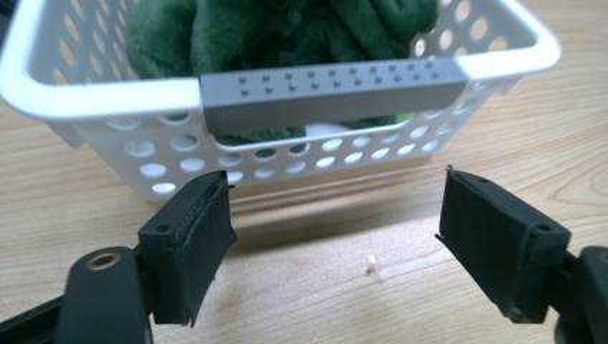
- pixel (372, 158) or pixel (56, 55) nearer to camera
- pixel (56, 55)
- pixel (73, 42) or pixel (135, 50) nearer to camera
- pixel (73, 42)
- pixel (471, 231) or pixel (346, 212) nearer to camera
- pixel (471, 231)
